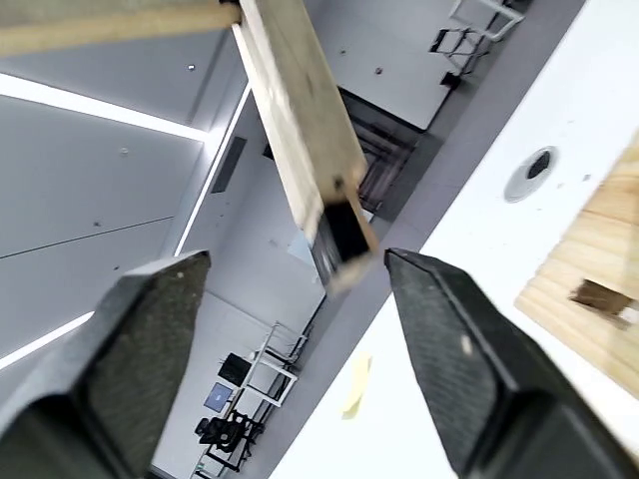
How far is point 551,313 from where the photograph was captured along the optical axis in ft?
0.564

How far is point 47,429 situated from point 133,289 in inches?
1.07

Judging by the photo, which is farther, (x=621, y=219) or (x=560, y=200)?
(x=560, y=200)

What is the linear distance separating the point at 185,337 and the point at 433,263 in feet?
0.223

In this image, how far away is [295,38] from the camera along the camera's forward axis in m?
0.144

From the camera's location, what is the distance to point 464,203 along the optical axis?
0.477 meters

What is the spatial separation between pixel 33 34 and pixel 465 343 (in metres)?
0.166

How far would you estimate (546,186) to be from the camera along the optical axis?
286 millimetres

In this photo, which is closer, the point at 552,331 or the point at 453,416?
the point at 453,416

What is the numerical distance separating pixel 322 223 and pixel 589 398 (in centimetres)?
15.3

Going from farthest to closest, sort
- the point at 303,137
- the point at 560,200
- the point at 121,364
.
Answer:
1. the point at 560,200
2. the point at 303,137
3. the point at 121,364

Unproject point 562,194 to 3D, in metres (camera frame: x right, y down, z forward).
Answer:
(0.211, -0.048, 0.258)

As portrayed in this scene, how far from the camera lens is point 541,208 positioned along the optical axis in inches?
10.87

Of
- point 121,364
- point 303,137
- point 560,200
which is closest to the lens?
point 121,364

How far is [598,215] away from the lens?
17.4 cm

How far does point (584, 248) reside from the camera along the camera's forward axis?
6.75 inches

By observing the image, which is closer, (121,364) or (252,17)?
(121,364)

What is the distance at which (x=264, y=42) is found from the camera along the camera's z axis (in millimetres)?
142

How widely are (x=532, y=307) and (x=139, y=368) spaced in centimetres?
21.1

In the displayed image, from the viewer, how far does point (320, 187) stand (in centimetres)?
13.2

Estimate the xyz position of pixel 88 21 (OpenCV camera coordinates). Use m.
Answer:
(-0.088, -0.089, 0.115)

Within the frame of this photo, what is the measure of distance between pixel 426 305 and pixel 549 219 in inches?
10.02

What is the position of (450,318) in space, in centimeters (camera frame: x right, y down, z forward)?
(2.9, 1.4, 6.3)
